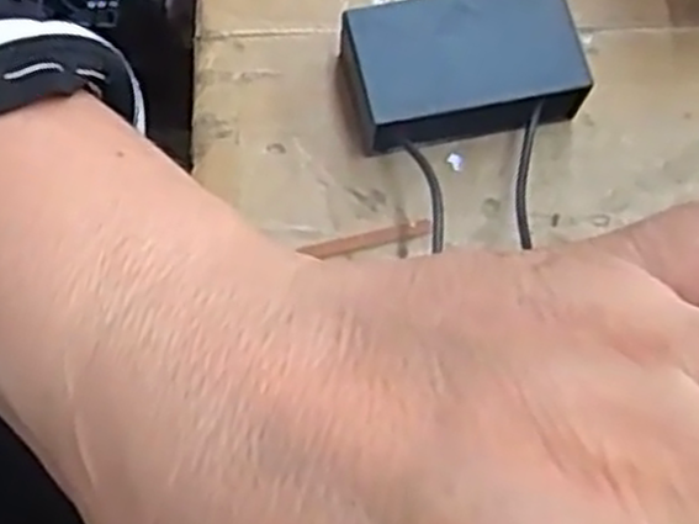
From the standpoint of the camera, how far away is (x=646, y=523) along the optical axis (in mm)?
111

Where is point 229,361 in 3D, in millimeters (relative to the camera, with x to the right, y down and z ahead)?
(-17, 14, 136)

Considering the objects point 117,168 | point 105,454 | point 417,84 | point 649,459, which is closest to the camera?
point 649,459

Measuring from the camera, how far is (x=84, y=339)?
0.14 m

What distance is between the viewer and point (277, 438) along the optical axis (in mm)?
127

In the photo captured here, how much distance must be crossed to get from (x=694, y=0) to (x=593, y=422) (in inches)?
5.86

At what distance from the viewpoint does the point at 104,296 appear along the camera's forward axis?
0.14 m

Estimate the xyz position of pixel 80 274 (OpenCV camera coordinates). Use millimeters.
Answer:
(-42, 2, 146)

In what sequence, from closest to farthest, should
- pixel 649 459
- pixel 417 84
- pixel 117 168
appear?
pixel 649 459
pixel 117 168
pixel 417 84

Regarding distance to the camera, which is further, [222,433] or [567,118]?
[567,118]

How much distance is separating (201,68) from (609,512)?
0.15 metres

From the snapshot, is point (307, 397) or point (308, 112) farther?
point (308, 112)

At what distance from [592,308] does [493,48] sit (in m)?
0.09

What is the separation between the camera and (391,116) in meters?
0.20

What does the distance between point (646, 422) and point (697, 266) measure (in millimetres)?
32

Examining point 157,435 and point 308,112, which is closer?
point 157,435

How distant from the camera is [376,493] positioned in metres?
0.12

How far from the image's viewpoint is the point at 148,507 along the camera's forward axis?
13.1cm

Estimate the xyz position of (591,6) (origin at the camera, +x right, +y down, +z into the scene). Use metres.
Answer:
(0.057, -0.061, 0.231)

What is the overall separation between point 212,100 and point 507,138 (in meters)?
0.07

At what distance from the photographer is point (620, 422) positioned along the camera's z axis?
118mm

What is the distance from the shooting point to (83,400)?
0.461 ft

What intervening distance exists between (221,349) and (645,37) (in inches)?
5.62
